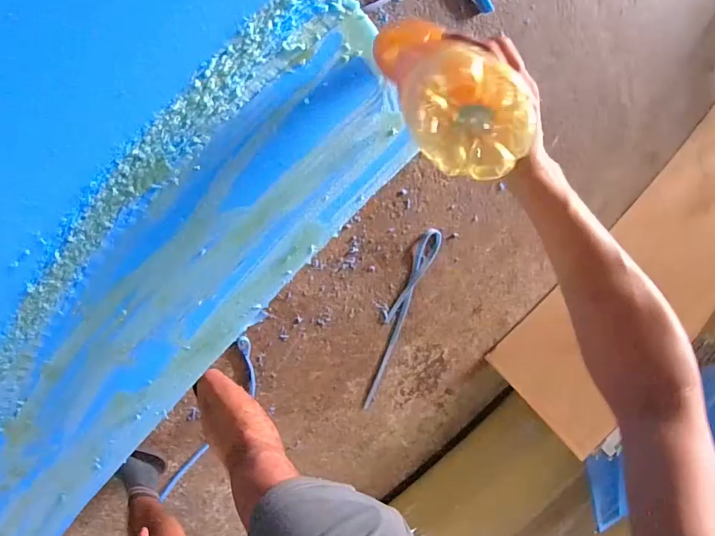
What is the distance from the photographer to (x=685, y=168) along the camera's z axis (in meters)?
1.349

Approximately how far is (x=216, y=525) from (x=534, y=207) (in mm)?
1267

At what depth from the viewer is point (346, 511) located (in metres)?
0.478

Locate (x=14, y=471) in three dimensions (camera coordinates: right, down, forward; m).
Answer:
(-0.446, 0.249, 0.424)

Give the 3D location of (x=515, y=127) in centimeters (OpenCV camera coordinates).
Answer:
(8.7, -7.9, 23.4)

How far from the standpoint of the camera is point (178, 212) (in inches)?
16.75

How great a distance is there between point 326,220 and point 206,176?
144 mm

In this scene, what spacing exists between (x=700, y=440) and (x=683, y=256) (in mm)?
1424

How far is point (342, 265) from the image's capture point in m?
1.006

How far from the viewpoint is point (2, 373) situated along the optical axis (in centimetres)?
37.5

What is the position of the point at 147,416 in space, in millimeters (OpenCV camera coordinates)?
(-259, 178, 499)

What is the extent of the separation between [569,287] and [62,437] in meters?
0.574

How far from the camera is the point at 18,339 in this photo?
374mm

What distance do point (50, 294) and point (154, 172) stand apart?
161mm

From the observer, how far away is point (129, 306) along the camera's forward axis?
437mm

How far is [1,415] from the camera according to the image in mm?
389

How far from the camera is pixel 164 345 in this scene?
1.564 feet
